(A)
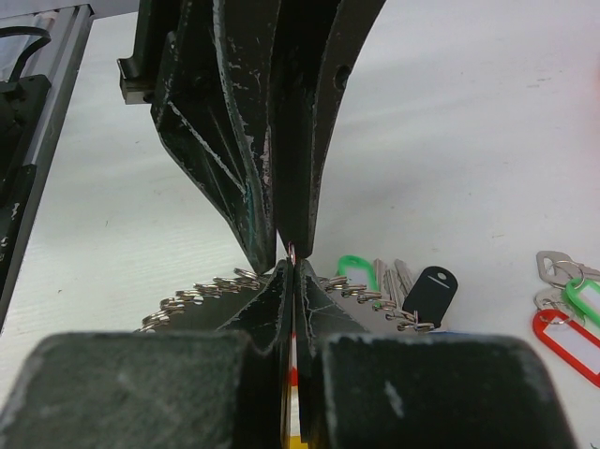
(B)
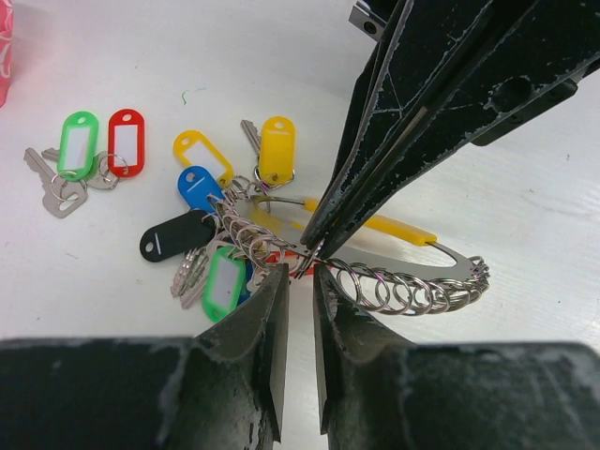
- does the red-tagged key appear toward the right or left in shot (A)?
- Right
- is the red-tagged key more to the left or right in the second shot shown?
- Left
